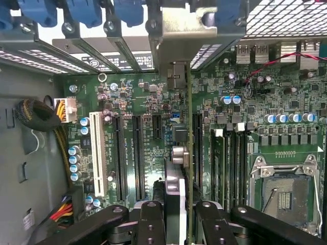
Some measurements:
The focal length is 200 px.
Input: Please tell me the depth of the green motherboard at x=138, y=102 as seen from the camera. [cm] Tell me briefly.
Output: Close to 20.7 cm.
Input: Given the spot at x=54, y=52 and the spot at x=54, y=20, return the one closer to the camera. Tell me briefly.
Output: It's the spot at x=54, y=20.
Input: What's the z-distance of the spot at x=63, y=45 from the camera, in cm? Tell me briefly.
Output: It's 11.1 cm away.
Input: I'd like the distance from the camera to the spot at x=308, y=89. [cm] Tell me briefly.
Output: Its depth is about 20.7 cm.
Input: Guess how far the spot at x=63, y=170 is from the lens. [cm] Tell me briefly.
Output: I'd estimate 21.0 cm.
Input: Please estimate how far the spot at x=308, y=89 lies from the green motherboard at x=138, y=102. [cm] Tell me briefly.
Output: I get 17.7 cm.
